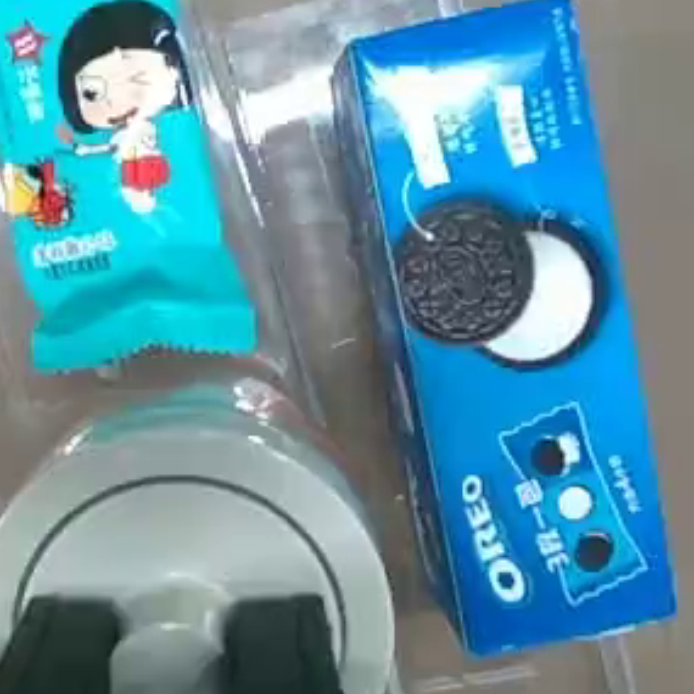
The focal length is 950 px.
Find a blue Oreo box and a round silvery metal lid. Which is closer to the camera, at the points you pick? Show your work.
Blue Oreo box: at (463, 113), depth: about 25.0 cm
Round silvery metal lid: at (176, 519), depth: about 16.0 cm
Comparison: 16.0 < 25.0
Closer: round silvery metal lid
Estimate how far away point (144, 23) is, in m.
0.206
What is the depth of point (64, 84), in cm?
20.7
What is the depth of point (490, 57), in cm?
24.8
